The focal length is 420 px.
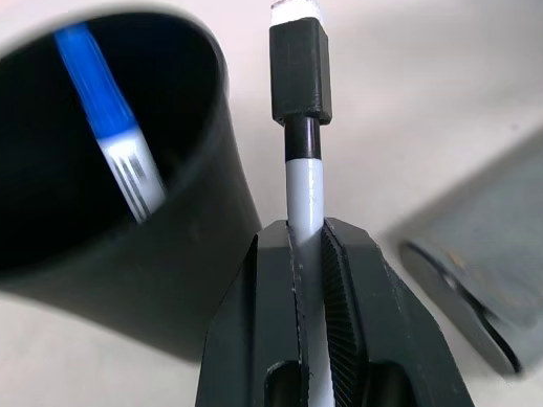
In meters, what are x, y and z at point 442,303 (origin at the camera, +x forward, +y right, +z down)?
(0.166, 0.069, 0.041)

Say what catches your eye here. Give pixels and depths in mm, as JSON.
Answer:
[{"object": "black-capped marker", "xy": [301, 81], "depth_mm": 107}]

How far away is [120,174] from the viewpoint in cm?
12.5

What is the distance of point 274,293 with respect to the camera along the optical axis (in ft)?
0.218

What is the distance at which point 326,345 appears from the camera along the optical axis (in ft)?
0.307

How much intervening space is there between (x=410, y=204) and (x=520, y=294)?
0.218 ft

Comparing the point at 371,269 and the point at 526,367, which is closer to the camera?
the point at 371,269

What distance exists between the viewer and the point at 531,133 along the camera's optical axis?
20.7 centimetres

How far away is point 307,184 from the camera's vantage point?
102 mm

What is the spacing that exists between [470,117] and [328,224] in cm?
16.3

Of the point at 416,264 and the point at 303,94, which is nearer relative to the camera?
the point at 303,94

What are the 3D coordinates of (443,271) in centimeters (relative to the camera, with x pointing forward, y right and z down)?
(15.4, 6.5, 2.6)

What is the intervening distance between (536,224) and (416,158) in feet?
0.226

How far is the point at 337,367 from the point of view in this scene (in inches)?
2.82

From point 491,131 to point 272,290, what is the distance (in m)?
0.191

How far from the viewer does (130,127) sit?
0.416 ft

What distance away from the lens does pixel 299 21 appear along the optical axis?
0.363 feet

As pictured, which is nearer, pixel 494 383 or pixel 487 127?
pixel 494 383
